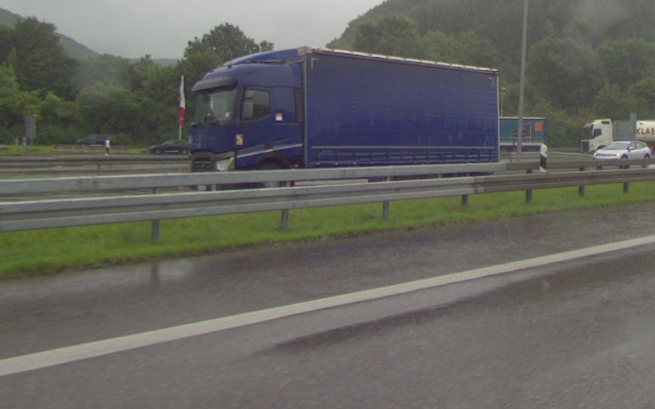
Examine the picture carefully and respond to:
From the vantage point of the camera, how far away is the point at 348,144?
18344 millimetres

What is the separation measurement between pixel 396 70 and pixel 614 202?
7.79 metres

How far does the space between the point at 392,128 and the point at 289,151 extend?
3.66 m

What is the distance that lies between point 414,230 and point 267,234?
2640 mm

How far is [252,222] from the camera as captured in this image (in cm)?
1143

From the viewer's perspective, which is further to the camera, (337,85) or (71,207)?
(337,85)

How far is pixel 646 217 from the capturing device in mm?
11448

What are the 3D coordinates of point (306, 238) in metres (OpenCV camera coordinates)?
(-0.29, 0.44, 9.11)

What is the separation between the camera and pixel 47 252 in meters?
7.76

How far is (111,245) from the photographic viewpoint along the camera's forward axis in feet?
27.3

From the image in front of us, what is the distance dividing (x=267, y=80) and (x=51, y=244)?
954cm

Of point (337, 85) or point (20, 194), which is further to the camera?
point (337, 85)

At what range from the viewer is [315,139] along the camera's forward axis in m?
17.6

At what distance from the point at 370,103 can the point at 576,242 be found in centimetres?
1063

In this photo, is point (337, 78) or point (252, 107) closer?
point (252, 107)

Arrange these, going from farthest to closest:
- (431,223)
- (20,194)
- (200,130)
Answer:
(200,130) > (431,223) > (20,194)

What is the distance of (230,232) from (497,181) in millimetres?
5584

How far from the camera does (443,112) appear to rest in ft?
67.4

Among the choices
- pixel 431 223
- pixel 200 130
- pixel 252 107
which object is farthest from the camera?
pixel 200 130

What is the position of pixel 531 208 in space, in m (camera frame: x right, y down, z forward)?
(3.92, 0.08, 12.43)

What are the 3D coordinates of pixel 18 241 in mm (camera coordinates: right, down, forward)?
(-4275, 474, 9506)

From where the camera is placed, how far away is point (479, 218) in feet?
37.3

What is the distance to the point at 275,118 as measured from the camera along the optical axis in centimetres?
1688
